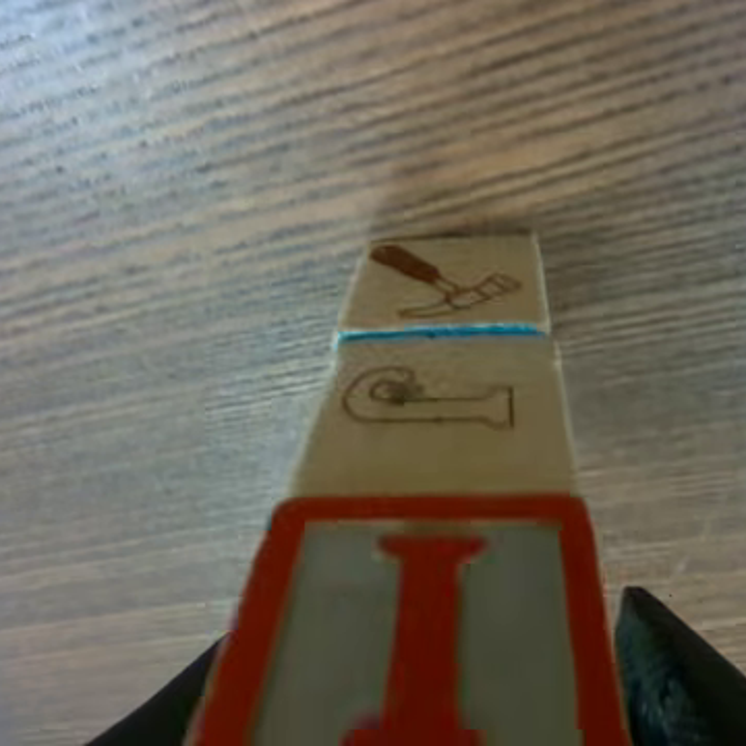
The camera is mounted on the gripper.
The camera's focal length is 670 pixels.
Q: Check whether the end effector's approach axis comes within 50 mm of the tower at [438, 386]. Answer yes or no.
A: Yes
